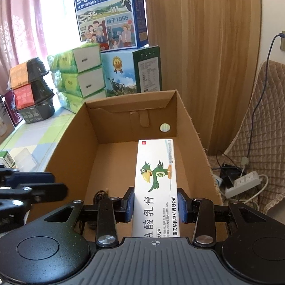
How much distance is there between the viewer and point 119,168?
0.367m

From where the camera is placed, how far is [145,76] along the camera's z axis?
499 mm

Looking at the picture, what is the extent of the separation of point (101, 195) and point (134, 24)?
1.560 ft

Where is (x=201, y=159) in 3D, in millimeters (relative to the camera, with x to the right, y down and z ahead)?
(74, 21, 201)

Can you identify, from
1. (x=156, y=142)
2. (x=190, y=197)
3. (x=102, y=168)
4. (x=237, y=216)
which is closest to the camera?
(x=237, y=216)

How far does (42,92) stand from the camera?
55.7 centimetres

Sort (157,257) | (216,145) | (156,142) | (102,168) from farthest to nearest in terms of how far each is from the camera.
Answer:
1. (216,145)
2. (102,168)
3. (156,142)
4. (157,257)

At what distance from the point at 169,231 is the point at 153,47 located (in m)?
0.521

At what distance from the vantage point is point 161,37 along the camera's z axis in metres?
0.541

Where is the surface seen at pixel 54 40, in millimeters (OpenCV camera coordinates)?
(-821, -945, 1172)

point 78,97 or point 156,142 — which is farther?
point 78,97

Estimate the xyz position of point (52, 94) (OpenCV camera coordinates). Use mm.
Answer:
(-375, -200, 602)

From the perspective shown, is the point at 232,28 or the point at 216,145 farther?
the point at 216,145

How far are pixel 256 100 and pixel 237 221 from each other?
69.1 centimetres

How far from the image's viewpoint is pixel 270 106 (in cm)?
48.9

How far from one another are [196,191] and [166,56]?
540 mm

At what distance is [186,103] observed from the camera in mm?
723

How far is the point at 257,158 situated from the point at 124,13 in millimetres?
733

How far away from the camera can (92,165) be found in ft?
1.236

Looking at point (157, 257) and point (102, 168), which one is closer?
point (157, 257)

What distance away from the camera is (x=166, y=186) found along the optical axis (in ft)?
0.433

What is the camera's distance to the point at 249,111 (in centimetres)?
61.6

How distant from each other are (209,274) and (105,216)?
0.055 meters
